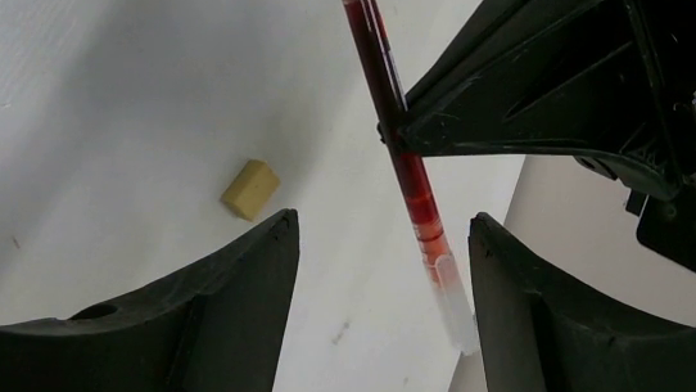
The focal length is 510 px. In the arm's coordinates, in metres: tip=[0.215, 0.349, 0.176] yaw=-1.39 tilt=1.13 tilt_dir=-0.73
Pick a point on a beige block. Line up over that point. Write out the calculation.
Beige block: pixel (254, 185)
Where the gripper would land: (86, 147)
Gap right in the image ~ 0.087 m
Gap up in the image ~ -0.042 m
Image right, in the arm's axes = (cos(yaw), sin(yaw)) = (cos(-1.39), sin(-1.39)) = (0.180, -0.984)
Image up, in the arm's axes = (-sin(yaw), cos(yaw)) = (0.984, 0.180)
Move = gap right * image right + gap up * image up = 0.087 * (0.180, -0.984) + (-0.042) * (0.984, 0.180) = (-0.026, -0.093) m
Target = tip + move = (0.215, 0.349) + (-0.026, -0.093) = (0.189, 0.256) m
Distance to move = sqrt((-0.026)**2 + (-0.093)**2) = 0.097 m
Lined up already (within 0.02 m)? 0.097 >= 0.02, so no
